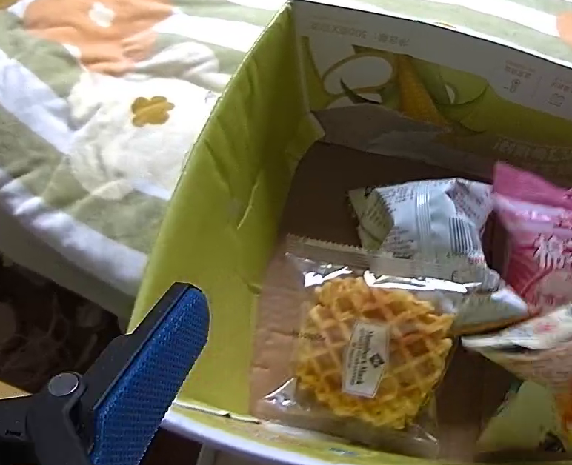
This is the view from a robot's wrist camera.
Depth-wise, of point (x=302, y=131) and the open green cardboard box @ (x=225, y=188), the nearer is the open green cardboard box @ (x=225, y=188).
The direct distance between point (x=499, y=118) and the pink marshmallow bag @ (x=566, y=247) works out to 11 cm.
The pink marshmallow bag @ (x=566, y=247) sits 23 cm from the camera.
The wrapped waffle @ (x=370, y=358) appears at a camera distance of 24 cm.
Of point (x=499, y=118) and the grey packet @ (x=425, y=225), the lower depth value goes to the grey packet @ (x=425, y=225).
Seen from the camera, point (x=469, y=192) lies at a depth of 25 cm.
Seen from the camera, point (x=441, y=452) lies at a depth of 25 cm.
